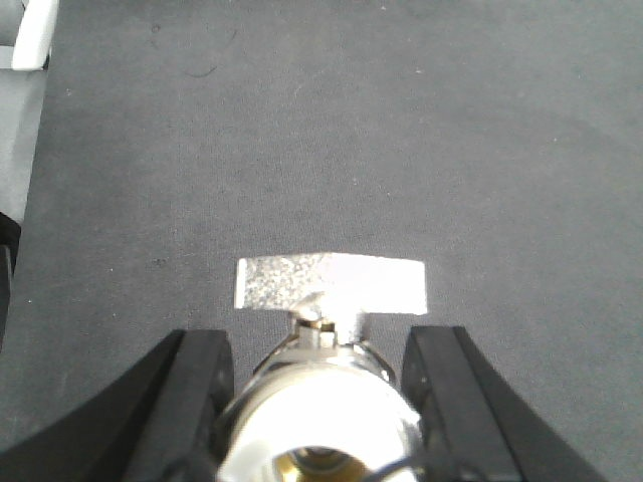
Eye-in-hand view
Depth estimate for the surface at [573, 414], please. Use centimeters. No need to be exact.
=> About 40 cm.
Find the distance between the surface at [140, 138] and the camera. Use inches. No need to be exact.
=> 21 in, roughly.
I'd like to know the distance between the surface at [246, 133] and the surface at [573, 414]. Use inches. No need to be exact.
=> About 16 in.
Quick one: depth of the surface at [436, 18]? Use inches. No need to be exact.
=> Around 25 in.
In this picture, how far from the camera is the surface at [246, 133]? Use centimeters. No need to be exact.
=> The camera is 53 cm from the surface at [246, 133].
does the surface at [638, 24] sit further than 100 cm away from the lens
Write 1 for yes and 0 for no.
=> 0
